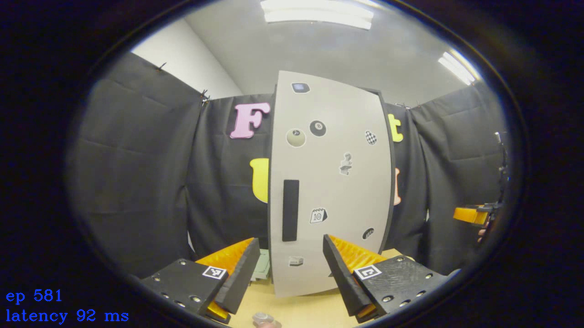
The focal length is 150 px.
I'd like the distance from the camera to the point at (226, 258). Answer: 0.094m
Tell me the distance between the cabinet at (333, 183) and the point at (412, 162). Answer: 0.778m
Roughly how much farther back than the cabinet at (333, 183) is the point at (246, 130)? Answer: 0.666m
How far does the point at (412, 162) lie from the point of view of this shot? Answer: 0.736m
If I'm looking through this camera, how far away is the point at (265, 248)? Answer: 0.863m
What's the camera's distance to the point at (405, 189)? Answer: 0.734m
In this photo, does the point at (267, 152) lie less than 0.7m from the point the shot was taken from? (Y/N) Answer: N
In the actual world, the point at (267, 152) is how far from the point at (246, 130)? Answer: 0.290m
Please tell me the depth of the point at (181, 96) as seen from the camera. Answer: 0.843m
